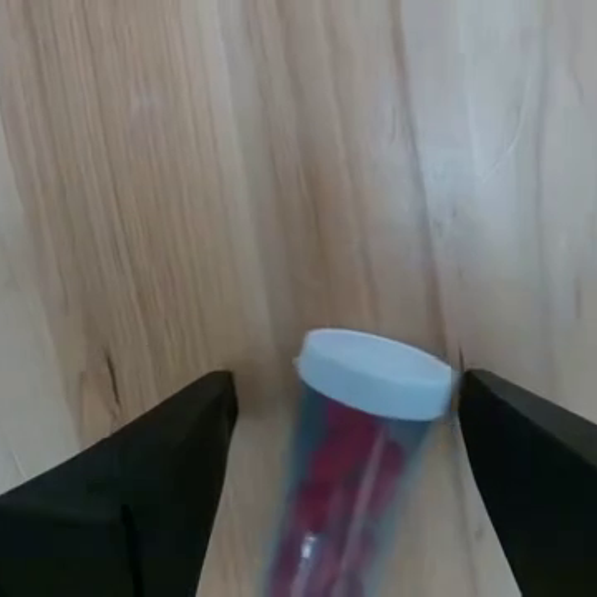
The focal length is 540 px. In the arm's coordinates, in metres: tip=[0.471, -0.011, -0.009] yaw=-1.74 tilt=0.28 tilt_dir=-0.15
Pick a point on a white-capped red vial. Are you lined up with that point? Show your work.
White-capped red vial: at (357, 448)
Going straight down, the gripper lands at: (349, 392)
Error right in the image ≈ 0.002 m
Error up in the image ≈ -0.009 m
Image right, in the arm's axes = (cos(yaw), sin(yaw)) = (cos(-1.74), sin(-1.74)) = (-0.168, -0.986)
Image up, in the arm's axes = (-sin(yaw), cos(yaw)) = (0.986, -0.168)
Move = error right * image right + error up * image up = 0.002 * (-0.168, -0.986) + (-0.009) * (0.986, -0.168) = (-0.009, 0.000) m
New position = tip + move = (0.471, -0.011) + (-0.009, 0.000) = (0.462, -0.011) m
Distance to move = sqrt((-0.009)^2 + 0.000^2) = 0.009 m
Lined up (within 0.02 m)? 0.009 < 0.02, so yes
